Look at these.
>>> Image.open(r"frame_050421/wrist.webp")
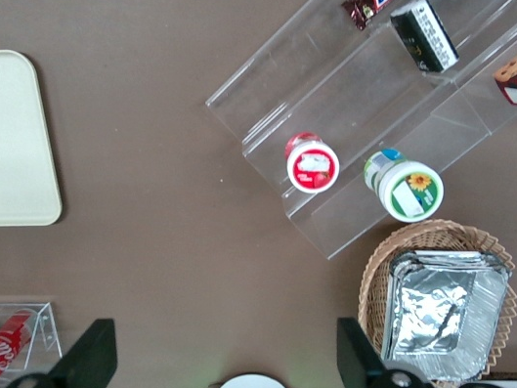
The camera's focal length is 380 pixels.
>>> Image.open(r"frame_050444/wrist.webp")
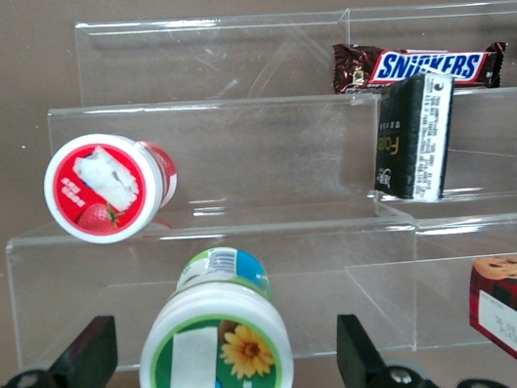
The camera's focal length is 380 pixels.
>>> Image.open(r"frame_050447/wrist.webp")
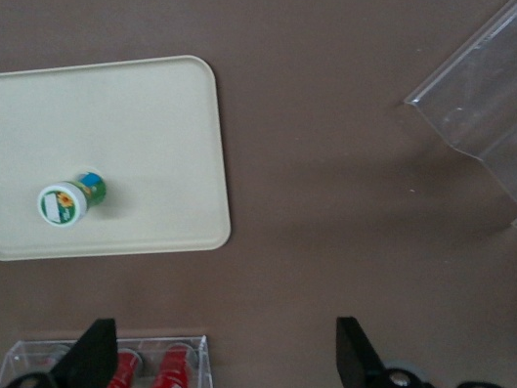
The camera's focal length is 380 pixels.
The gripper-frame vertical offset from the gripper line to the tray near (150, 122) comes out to 10.0 cm up.
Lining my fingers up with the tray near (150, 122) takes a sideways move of 12.9 cm left.
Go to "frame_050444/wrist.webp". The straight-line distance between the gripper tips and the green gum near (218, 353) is 2.6 cm.
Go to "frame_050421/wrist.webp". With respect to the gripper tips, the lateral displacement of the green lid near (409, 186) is 15.2 cm right.
